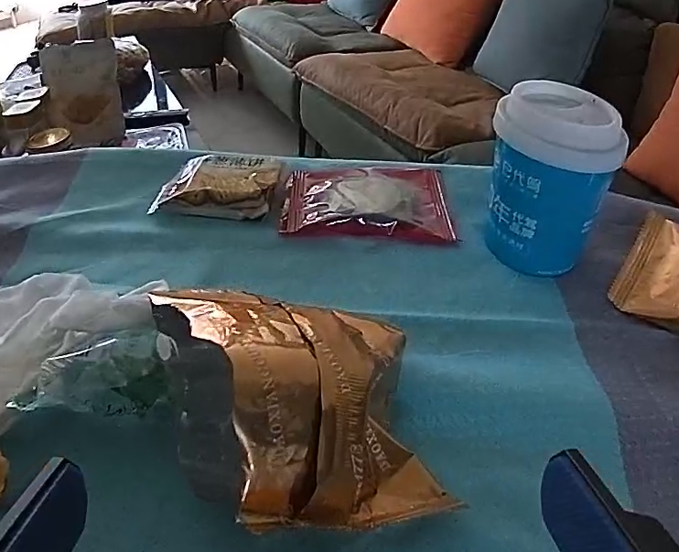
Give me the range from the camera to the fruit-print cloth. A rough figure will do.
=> not found
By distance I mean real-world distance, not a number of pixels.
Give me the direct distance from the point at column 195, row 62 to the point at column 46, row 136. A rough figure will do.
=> 1608 millimetres
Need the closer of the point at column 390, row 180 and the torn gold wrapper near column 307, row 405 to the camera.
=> the torn gold wrapper near column 307, row 405
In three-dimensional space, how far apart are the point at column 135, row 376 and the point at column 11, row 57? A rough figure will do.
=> 4064 millimetres
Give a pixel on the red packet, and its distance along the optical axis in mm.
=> column 365, row 209, 280 millimetres
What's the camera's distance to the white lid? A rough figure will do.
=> 218 millimetres
